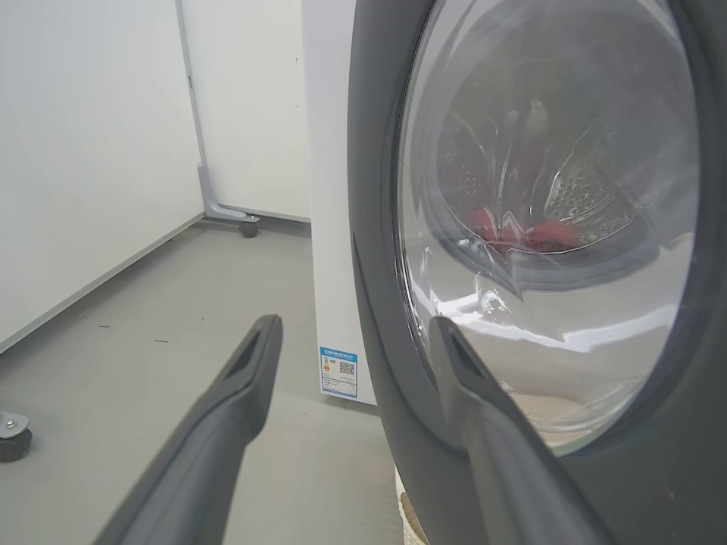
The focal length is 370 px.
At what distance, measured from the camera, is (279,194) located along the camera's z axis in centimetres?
111.8

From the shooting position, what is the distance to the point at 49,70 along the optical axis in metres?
0.695

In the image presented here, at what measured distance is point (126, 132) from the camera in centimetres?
88.1

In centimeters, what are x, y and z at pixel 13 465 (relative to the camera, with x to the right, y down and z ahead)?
(-51.2, 28.3, 52.2)

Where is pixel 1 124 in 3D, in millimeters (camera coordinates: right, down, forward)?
(-667, -273, 646)

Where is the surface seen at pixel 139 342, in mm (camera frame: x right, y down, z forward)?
(-453, 142, 749)

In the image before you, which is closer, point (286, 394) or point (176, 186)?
point (286, 394)

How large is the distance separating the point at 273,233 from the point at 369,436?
2.525 ft

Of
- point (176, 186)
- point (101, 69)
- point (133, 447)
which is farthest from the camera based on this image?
point (176, 186)

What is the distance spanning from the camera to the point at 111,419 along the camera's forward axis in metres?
0.592

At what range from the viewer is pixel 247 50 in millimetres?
920

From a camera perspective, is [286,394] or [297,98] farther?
[297,98]

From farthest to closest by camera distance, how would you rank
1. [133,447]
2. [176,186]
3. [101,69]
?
1. [176,186]
2. [101,69]
3. [133,447]

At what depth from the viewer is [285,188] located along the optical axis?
1101 millimetres

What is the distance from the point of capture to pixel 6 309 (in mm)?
737

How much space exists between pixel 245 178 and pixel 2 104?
1.864ft

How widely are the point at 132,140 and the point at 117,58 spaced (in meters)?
0.183

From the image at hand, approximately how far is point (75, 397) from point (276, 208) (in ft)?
2.300

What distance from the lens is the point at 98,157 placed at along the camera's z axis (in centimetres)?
83.2

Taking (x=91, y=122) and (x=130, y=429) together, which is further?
(x=91, y=122)

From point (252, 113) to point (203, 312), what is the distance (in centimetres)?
55.4

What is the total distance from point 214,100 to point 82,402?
2.639ft

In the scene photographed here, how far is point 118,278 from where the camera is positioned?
94.4 centimetres
